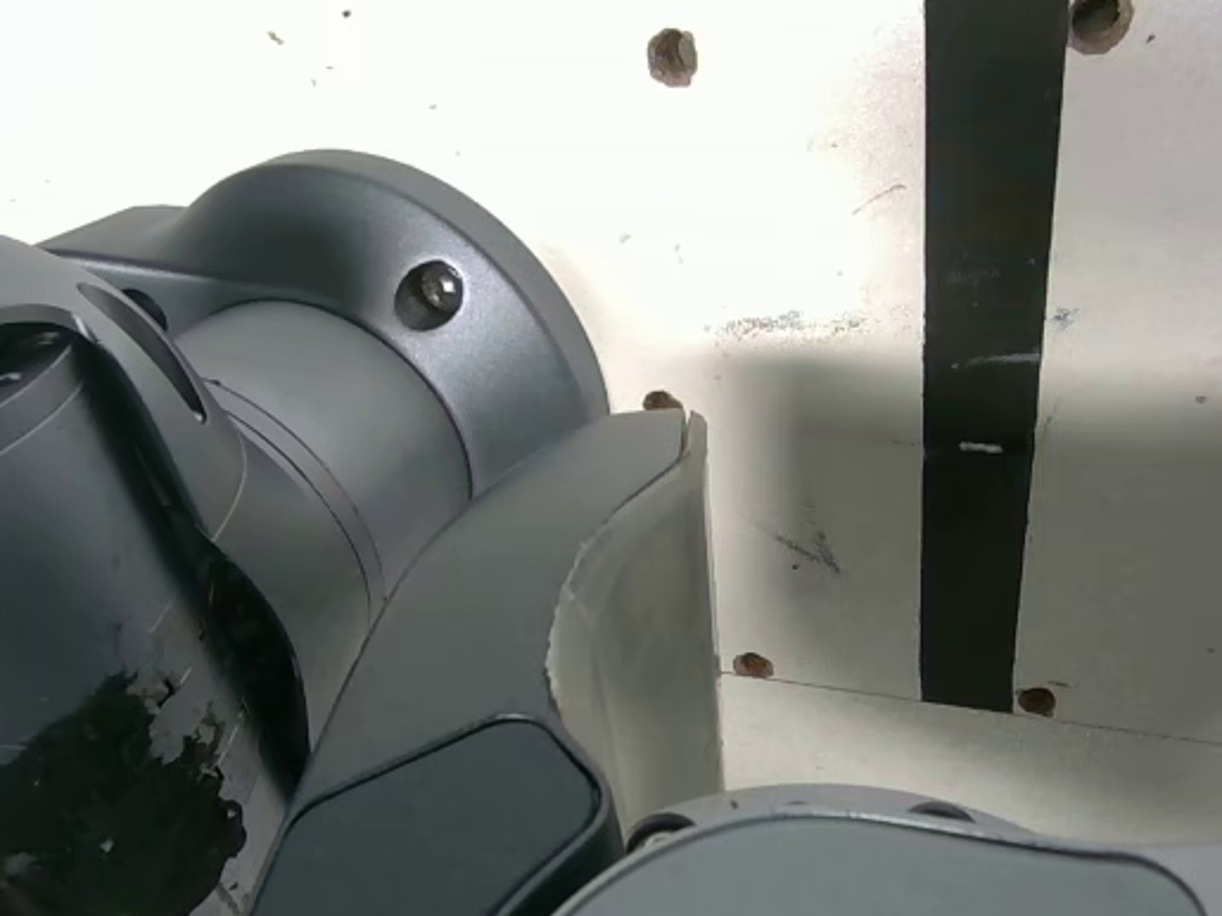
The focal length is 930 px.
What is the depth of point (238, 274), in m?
0.170
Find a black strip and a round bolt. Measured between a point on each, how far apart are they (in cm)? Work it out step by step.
Black strip: pixel (985, 293), depth ≈ 15.6 cm
Round bolt: pixel (430, 293), depth ≈ 17.2 cm
Offset across the image ≈ 9.8 cm
Depth offset = 17.2 - 15.6 = 1.6 cm
Straight-line distance = √(offset across the image² + depth offset²) = √(9.8² + 1.6²) = 9.9 cm
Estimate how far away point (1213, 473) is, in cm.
16.1
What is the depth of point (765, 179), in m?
0.157
